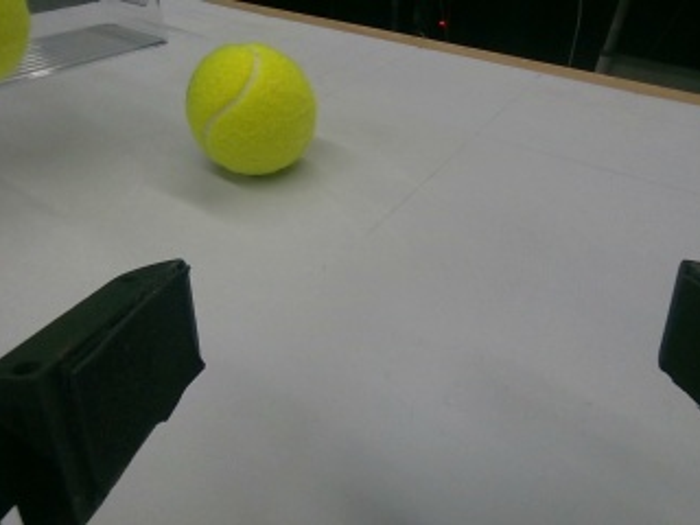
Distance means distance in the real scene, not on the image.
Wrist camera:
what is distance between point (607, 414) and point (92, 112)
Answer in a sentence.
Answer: In the real scene, point (607, 414) and point (92, 112) are separated by 35.1 cm, point to point.
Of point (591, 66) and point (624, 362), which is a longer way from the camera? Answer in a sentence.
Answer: Out of point (591, 66) and point (624, 362), the one further from the camera is point (591, 66).
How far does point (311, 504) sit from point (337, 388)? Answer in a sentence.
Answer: Point (311, 504) lies at a distance from point (337, 388) of about 3.9 cm.
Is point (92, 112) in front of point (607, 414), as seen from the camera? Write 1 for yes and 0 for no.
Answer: 0
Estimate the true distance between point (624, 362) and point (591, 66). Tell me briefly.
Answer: Straight-line distance, point (624, 362) to point (591, 66): 153.2 cm.
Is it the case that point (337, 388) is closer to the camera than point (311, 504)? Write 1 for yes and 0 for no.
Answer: 0
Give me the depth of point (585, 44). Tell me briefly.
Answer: Along the camera's viewing axis, point (585, 44) is 138.4 cm out.
